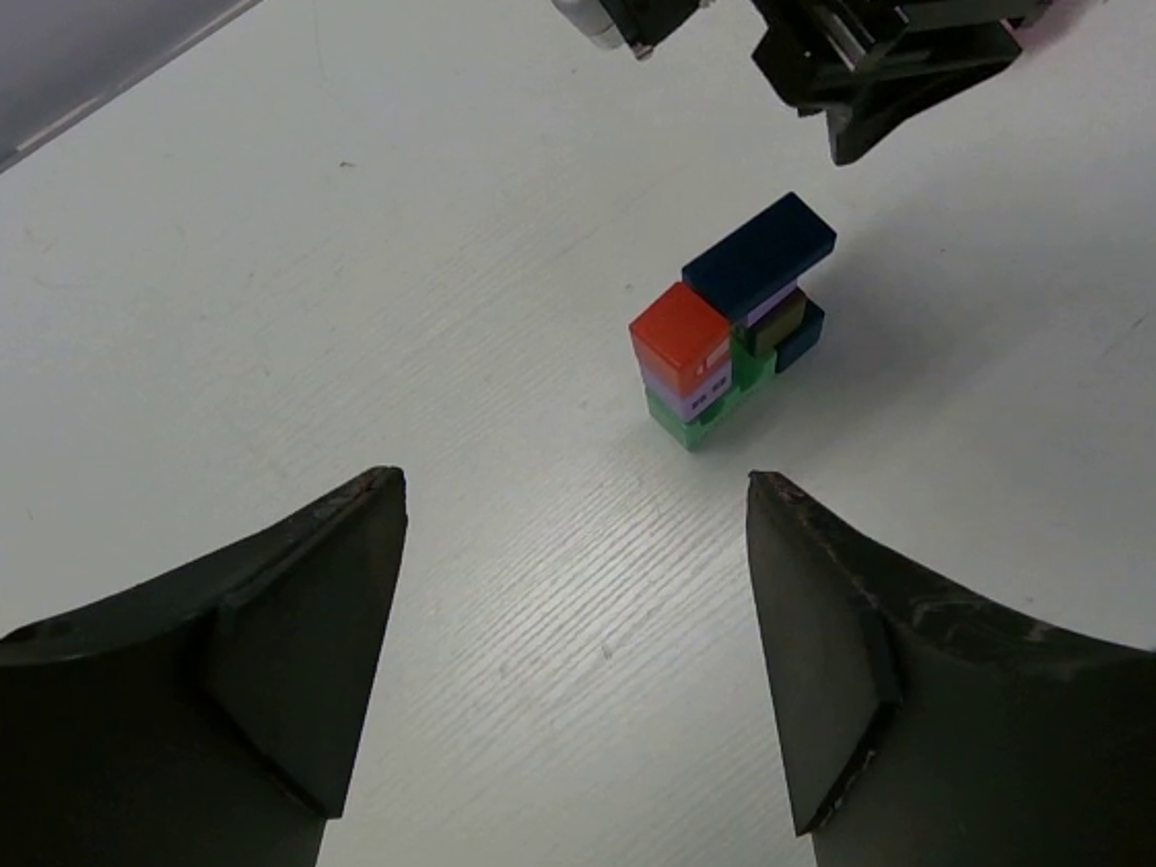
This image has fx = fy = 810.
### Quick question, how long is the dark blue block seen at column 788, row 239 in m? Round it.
0.06 metres

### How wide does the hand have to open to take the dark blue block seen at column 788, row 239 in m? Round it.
0.03 metres

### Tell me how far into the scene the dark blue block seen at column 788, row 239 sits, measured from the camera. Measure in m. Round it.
0.33 metres

